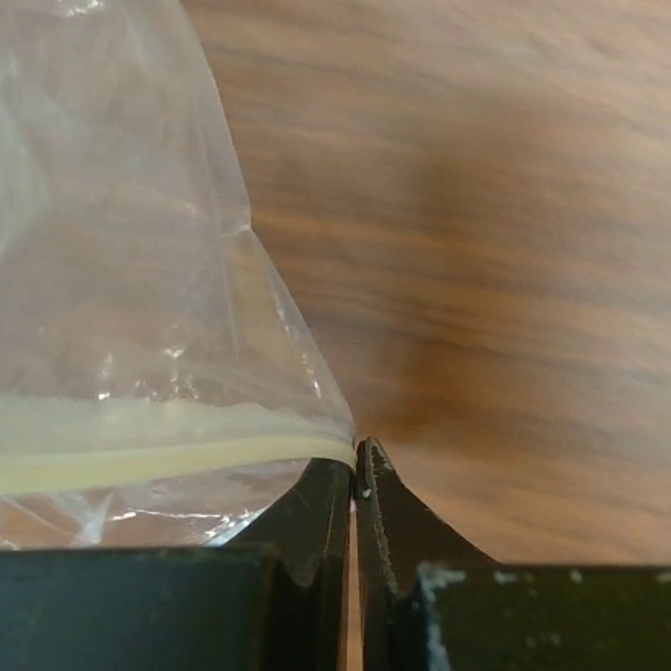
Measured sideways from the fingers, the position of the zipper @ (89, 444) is 85 mm to the left.
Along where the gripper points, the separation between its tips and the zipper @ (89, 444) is 24 mm.
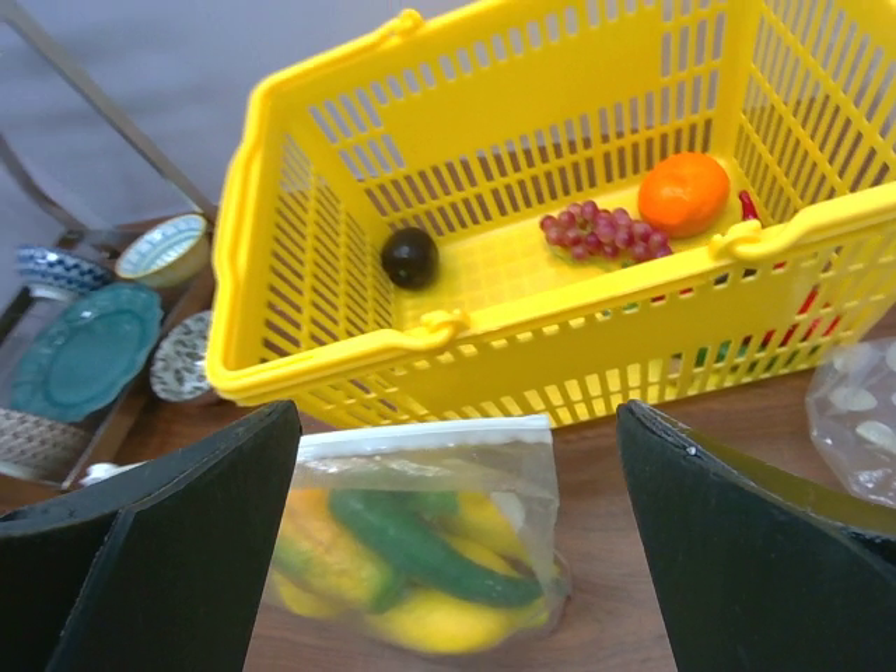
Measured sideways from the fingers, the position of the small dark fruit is 51 mm to the left.
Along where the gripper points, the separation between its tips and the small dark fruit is 352 mm.
